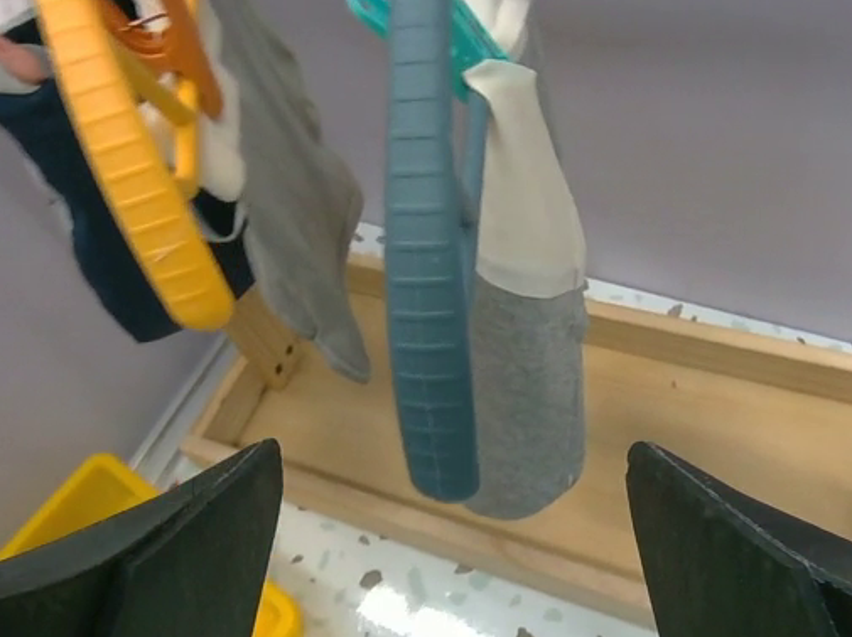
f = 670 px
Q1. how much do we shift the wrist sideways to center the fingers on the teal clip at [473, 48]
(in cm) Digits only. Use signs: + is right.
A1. 0.5

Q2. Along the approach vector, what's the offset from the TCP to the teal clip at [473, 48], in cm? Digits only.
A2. 11.0

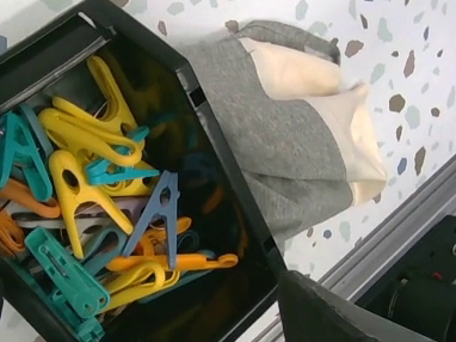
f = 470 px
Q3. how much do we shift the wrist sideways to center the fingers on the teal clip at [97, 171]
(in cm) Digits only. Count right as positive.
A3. -2.7

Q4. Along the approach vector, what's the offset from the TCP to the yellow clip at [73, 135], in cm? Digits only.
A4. 10.4

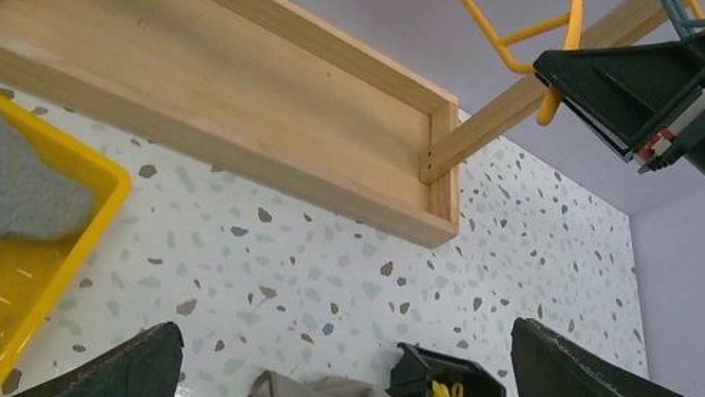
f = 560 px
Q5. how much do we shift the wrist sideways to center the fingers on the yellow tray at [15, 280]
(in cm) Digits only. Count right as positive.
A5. -29.1

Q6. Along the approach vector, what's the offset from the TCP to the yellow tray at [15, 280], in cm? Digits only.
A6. 20.0

